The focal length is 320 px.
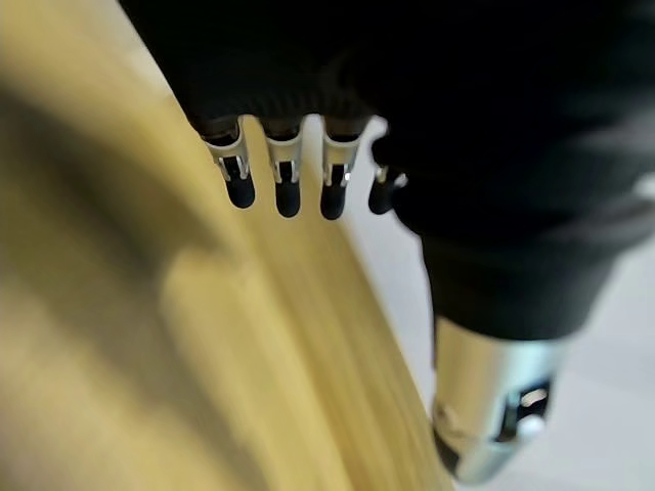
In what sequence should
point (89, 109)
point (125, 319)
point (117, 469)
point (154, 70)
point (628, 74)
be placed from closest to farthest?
1. point (628, 74)
2. point (117, 469)
3. point (125, 319)
4. point (89, 109)
5. point (154, 70)

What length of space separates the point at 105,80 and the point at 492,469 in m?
0.233

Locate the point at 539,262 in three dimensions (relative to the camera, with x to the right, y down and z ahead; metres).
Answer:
(0.039, -0.001, 0.062)

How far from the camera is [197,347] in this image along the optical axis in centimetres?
14.7

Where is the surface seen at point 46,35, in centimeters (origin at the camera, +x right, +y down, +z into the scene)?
(-11.8, -9.4, 12.6)

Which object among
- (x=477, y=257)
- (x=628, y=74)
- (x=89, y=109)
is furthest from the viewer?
(x=89, y=109)

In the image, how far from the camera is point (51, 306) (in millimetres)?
95

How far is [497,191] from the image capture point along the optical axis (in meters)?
0.059

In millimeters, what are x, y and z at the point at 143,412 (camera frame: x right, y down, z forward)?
(-67, 51, 111)

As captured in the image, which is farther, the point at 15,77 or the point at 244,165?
the point at 244,165

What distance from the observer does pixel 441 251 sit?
2.77 inches

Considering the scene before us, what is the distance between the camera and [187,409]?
0.130 metres

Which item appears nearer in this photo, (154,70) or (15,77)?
(15,77)

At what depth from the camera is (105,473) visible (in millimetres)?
92

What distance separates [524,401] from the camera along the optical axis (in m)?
0.086

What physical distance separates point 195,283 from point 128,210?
4.5 centimetres

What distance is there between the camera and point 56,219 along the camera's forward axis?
0.350ft

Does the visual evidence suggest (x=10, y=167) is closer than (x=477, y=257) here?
No

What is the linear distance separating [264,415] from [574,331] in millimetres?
150

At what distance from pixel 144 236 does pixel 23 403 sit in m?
0.080

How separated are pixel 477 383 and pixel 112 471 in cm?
10.8

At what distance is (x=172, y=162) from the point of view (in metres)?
0.179
